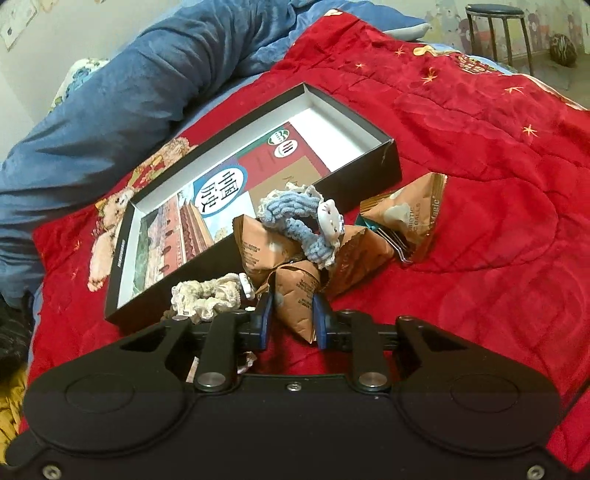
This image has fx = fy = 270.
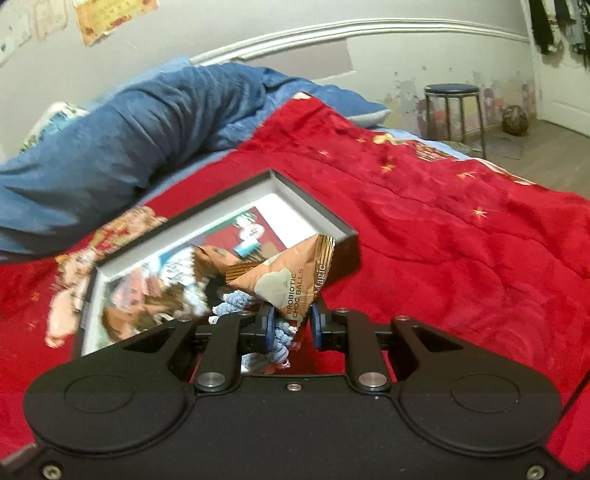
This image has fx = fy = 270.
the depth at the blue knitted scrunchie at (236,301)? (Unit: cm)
14.4 cm
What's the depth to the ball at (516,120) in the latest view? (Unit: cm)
139.8 cm
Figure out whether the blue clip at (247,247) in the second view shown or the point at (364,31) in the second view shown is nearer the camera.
the blue clip at (247,247) in the second view shown
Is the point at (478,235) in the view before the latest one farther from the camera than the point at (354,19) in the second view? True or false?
false
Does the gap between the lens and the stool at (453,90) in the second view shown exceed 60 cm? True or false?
true
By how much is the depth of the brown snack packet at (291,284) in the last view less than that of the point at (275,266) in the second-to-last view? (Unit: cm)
3.2 cm
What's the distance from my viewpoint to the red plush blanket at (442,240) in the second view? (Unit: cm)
24.4 cm
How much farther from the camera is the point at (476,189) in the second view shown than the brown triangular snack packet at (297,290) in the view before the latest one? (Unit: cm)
14.3 cm
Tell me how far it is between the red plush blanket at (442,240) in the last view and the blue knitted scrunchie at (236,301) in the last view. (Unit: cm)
20.6 cm
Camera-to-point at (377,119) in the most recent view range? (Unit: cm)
62.4 cm
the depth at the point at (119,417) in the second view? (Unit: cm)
3.7 cm
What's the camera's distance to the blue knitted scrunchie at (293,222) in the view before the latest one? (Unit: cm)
15.9 cm
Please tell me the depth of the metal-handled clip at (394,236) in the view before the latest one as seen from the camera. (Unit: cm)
17.6 cm
